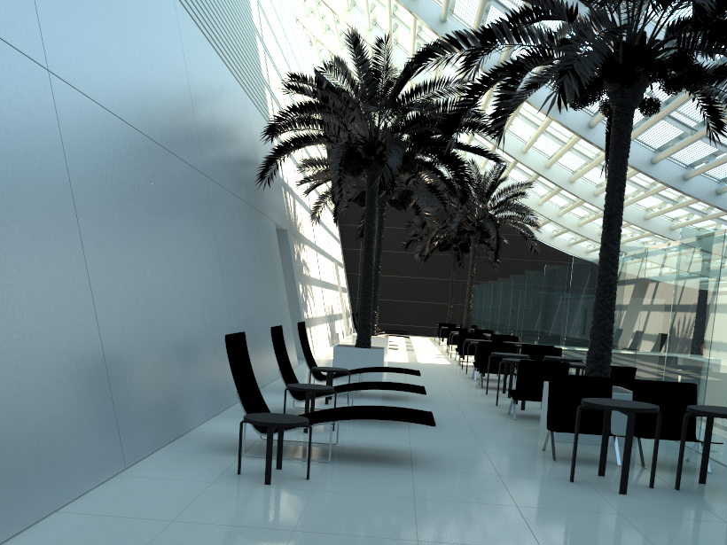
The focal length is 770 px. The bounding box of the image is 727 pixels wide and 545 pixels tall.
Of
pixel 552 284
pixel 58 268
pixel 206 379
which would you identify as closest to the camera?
pixel 58 268

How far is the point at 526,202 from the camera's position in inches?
1324

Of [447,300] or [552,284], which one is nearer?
[552,284]

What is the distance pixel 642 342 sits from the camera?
38.8ft

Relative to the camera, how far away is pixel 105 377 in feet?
20.7

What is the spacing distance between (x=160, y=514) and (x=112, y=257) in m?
2.79

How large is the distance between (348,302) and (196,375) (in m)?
30.0

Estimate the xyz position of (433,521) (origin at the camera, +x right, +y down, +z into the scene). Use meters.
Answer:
(0.51, 1.78, 5.37)

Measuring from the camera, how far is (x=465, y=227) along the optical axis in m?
29.5

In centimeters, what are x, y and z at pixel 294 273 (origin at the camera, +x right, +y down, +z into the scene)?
(-174, 5, 1977)

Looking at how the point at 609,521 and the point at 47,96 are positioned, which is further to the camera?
the point at 47,96

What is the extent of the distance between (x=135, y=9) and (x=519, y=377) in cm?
677

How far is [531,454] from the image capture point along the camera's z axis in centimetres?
832

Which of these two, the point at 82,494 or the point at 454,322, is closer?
the point at 82,494

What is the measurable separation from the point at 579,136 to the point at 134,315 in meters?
16.8

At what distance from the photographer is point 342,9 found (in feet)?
92.3

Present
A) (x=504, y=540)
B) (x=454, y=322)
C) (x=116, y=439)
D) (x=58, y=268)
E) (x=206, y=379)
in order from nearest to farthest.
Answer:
(x=504, y=540)
(x=58, y=268)
(x=116, y=439)
(x=206, y=379)
(x=454, y=322)

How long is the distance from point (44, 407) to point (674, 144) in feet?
59.1

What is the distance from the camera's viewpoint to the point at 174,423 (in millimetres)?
7876

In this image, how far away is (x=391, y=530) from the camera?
16.7 ft

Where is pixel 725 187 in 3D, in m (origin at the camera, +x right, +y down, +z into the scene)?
(9.31, -2.12, 20.68)

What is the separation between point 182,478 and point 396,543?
2.19m

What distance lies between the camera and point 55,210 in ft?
19.9
